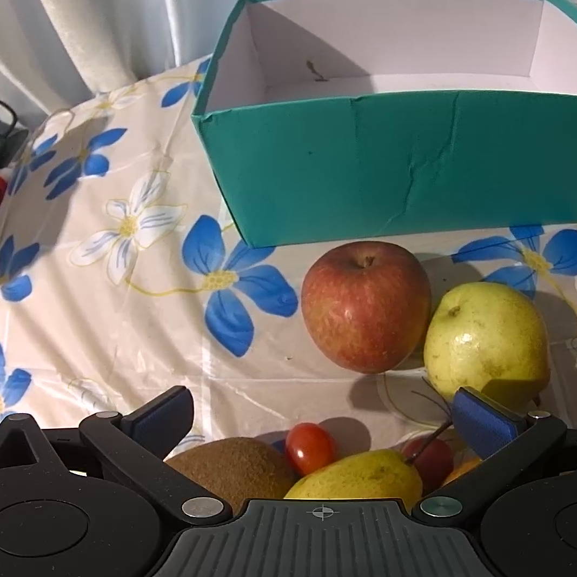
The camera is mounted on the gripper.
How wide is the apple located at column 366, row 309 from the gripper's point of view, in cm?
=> Probably around 6.2 cm.
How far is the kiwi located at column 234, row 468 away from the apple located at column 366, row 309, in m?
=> approx 0.092 m
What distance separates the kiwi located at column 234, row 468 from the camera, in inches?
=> The camera is 6.5 in from the kiwi located at column 234, row 468.
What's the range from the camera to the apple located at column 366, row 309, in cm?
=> Roughly 17.2 cm.
